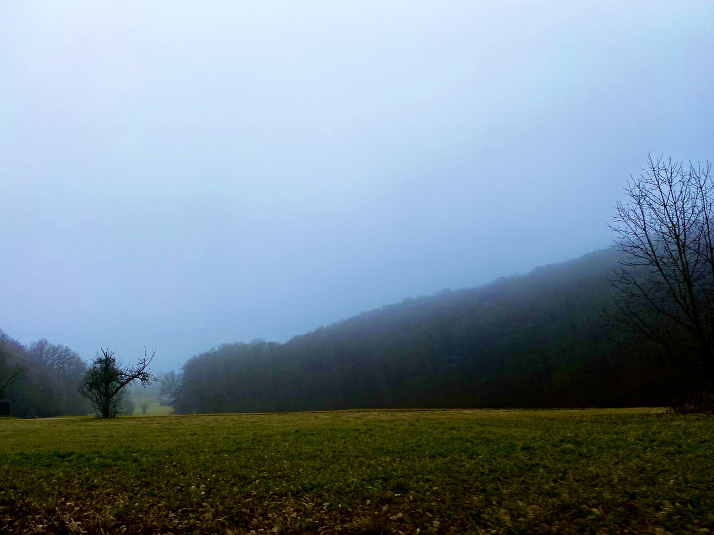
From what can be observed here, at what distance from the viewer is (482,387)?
6438 cm

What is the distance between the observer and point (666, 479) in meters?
6.26

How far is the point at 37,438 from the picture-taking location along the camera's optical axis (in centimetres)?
1756

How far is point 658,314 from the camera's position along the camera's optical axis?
63.9 ft

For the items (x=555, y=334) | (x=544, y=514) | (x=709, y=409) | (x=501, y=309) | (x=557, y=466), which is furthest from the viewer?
(x=501, y=309)

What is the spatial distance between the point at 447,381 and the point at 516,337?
14671mm

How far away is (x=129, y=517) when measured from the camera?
656 centimetres

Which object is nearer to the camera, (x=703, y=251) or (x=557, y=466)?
(x=557, y=466)

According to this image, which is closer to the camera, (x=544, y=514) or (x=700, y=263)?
(x=544, y=514)

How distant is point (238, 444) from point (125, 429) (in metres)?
12.5

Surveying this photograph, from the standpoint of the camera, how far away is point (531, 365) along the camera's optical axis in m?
61.1

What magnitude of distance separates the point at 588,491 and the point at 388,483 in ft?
11.1

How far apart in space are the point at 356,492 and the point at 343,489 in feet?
1.15

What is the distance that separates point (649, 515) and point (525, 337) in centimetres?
6533

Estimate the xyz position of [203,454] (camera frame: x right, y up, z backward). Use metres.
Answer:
(-4.60, -5.63, -11.58)

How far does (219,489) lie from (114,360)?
1498 inches

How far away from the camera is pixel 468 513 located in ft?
18.9

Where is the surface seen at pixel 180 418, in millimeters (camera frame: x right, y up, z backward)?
(-13820, -11847, -30167)

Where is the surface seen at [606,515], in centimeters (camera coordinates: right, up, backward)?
(335, -334, -521)

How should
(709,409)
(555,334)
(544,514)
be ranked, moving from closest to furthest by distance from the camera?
(544,514)
(709,409)
(555,334)

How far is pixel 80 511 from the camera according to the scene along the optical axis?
6.90 metres

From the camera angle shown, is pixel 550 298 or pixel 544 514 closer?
pixel 544 514

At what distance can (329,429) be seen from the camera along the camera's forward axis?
1704 centimetres
